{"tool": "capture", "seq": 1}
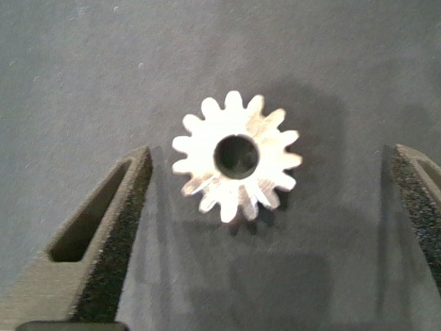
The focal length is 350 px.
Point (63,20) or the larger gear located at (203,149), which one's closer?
the larger gear located at (203,149)
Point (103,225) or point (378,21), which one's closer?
point (103,225)
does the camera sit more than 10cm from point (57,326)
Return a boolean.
false
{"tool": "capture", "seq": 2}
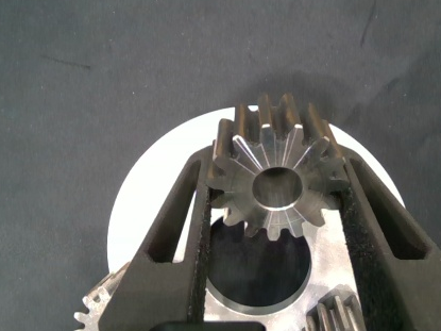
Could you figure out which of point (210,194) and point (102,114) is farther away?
point (102,114)
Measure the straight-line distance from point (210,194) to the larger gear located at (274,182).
2.0cm
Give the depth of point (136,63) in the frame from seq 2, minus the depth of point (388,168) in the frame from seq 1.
2.6cm
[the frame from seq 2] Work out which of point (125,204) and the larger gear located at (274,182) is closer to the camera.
the larger gear located at (274,182)
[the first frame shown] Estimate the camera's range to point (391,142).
13.2cm
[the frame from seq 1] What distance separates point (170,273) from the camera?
14.6cm
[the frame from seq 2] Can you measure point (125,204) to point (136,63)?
6.5cm
